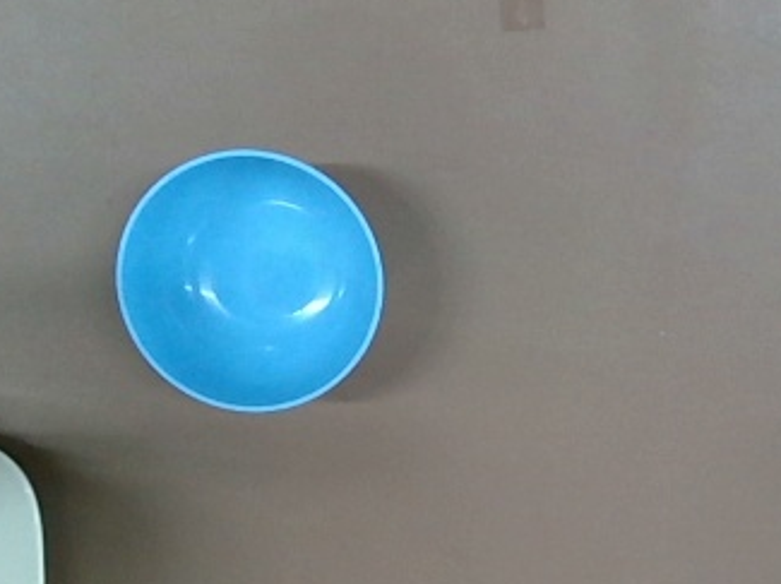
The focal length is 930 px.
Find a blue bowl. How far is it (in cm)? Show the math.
Position in the image: (251, 284)
Edges: (116, 279), (383, 279)
Span in the image = 383 - 116 = 267 px
Physical span ≈ 13.6 cm
Distance = focal length * physical span / span in the image = 930 * 13.6 / 267 = 47.4 cm
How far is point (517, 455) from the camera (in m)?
0.549
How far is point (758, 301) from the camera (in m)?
0.538
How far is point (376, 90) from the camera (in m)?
0.512
